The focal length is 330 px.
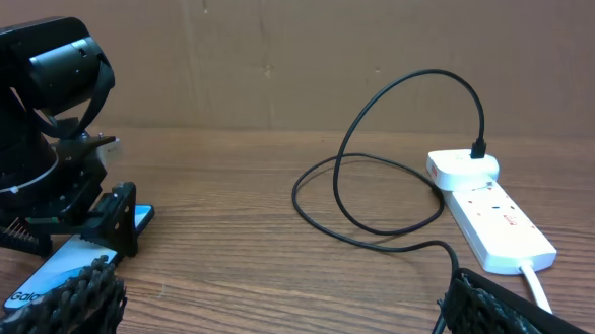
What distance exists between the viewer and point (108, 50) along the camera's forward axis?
0.628m

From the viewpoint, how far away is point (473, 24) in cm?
49.9

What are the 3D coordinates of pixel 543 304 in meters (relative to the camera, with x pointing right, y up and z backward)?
(0.192, -0.107, -0.261)

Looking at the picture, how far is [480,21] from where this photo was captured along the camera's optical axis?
0.496 meters

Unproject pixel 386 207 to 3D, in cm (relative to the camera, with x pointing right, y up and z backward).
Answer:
(10.8, -5.0, -40.6)

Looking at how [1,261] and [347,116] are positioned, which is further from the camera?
[347,116]

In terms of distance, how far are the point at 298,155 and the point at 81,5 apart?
497 mm

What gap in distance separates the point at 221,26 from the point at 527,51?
49.1 centimetres

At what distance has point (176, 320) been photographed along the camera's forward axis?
281 millimetres

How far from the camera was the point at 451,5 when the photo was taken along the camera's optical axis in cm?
49.3

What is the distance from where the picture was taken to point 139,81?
2.118 feet

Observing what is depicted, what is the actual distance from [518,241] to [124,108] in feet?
2.321

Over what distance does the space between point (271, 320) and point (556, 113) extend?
0.556m

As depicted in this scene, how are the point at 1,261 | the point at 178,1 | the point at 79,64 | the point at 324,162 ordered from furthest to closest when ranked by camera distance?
the point at 178,1 > the point at 324,162 > the point at 1,261 > the point at 79,64

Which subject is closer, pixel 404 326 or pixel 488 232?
pixel 404 326

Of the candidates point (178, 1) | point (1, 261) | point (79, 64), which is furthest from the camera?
point (178, 1)

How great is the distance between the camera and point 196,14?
22.23 inches

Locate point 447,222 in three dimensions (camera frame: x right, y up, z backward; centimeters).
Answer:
(16.8, -6.3, -37.5)

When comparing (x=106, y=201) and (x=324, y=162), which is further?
(x=324, y=162)

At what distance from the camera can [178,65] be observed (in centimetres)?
61.5

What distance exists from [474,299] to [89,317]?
0.311 feet

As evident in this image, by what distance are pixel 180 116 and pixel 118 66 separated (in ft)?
0.503

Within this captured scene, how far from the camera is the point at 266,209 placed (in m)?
0.413
